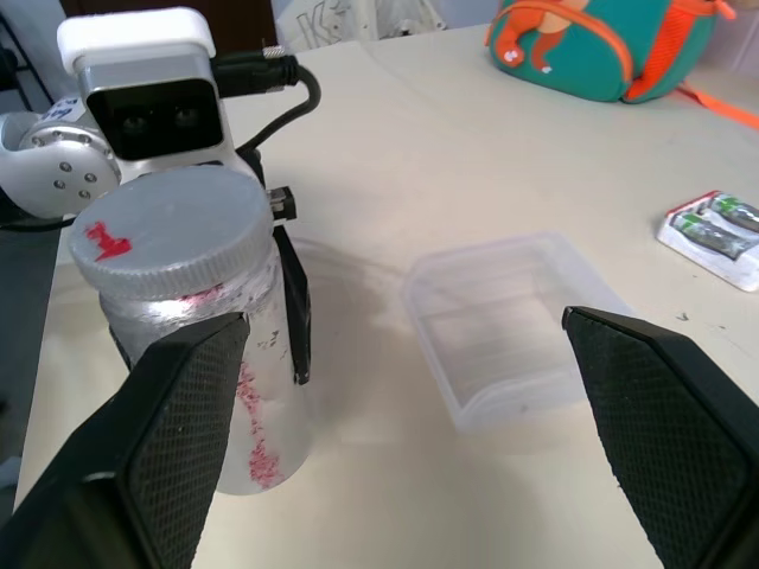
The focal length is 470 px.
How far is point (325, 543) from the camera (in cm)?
20.0
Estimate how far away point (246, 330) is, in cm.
10.6
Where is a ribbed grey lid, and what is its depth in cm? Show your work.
Position in the image: (172, 234)
Endpoints: (72, 255), (270, 212)
Size in the image = √((270 - 72)² + (255 - 212)²) = 203 px
Physical size ≈ 4.9 cm
Depth = focal length · physical size / size in the image = 470 · 4.9 / 203 = 11.3 cm
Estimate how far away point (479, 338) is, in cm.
28.0
